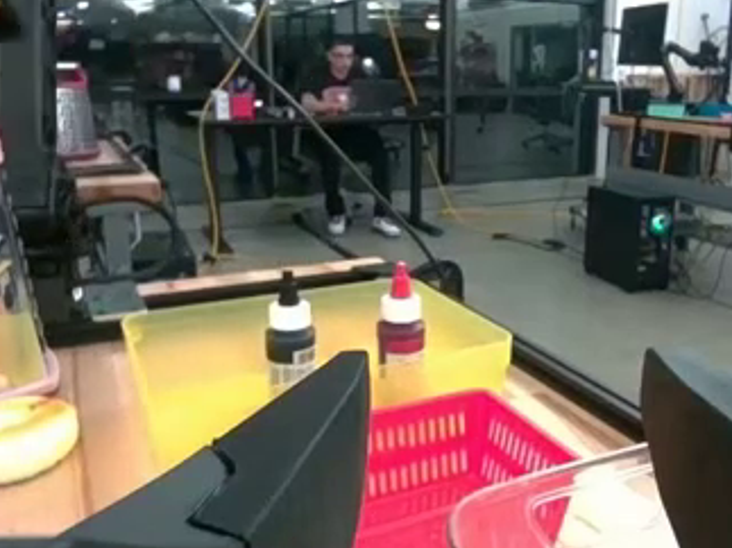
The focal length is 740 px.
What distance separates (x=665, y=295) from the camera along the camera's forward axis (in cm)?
329.2

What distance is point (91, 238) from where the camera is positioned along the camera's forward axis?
2.372ft

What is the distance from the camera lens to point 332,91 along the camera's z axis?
417.2 cm

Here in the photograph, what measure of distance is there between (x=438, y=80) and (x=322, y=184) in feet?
3.39

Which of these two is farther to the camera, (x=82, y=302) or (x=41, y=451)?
(x=82, y=302)

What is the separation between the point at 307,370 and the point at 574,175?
5073 millimetres

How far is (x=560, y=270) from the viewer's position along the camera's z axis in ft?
12.20

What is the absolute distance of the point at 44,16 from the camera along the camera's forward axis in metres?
0.68

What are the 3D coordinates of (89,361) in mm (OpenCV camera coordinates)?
(-243, 77, 686)

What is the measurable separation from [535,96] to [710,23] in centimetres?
127.2

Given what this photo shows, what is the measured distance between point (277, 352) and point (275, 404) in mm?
431

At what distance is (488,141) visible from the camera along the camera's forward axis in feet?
16.59

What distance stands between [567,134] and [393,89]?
1587 mm

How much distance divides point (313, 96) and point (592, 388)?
13.297ft

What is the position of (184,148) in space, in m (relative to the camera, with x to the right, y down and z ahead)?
(-1.088, -0.773, 4.634)

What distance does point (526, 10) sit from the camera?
16.171ft

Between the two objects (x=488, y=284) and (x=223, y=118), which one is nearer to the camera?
(x=488, y=284)

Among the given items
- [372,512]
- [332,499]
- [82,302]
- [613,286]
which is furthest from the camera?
[613,286]

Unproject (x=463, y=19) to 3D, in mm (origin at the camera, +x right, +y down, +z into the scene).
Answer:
(663, -1707, 4834)

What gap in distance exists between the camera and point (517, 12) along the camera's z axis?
492.0cm

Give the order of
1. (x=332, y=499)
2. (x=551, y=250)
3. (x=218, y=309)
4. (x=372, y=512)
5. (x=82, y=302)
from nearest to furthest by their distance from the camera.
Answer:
(x=332, y=499) → (x=372, y=512) → (x=218, y=309) → (x=82, y=302) → (x=551, y=250)

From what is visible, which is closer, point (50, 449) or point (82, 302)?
point (50, 449)

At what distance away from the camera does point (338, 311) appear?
2.201ft
